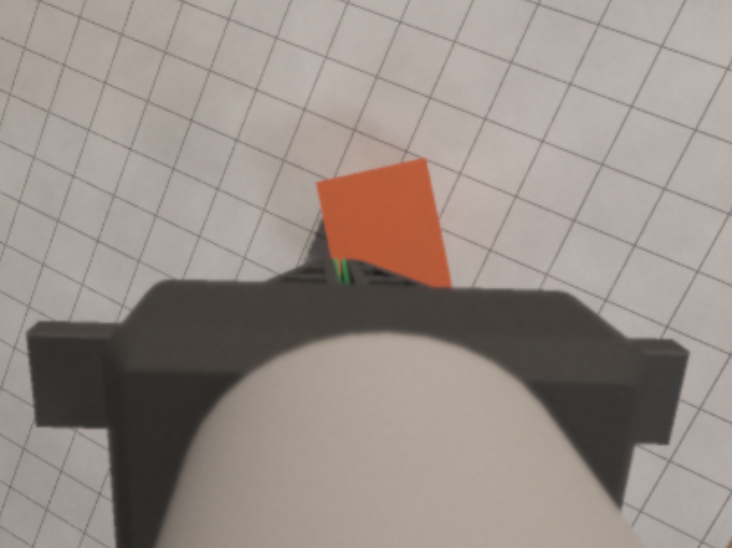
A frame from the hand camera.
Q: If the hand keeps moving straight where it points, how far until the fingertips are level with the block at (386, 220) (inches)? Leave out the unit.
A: 2.0
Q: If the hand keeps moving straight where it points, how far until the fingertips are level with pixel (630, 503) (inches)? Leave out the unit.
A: 1.9
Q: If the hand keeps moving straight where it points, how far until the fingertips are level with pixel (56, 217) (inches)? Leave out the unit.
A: 5.2
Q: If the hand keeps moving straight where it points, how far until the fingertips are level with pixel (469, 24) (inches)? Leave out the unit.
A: 4.0
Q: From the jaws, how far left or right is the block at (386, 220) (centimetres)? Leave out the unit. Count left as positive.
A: -2.1
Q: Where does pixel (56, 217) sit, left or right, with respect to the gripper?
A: left
